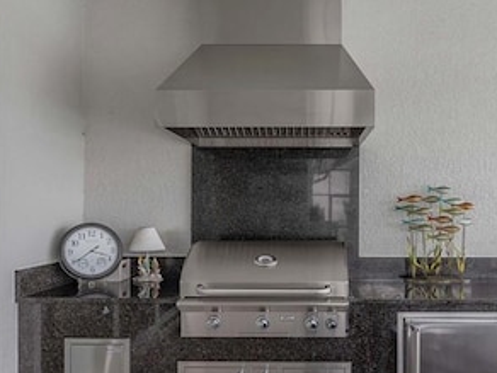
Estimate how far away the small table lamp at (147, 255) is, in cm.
347.1
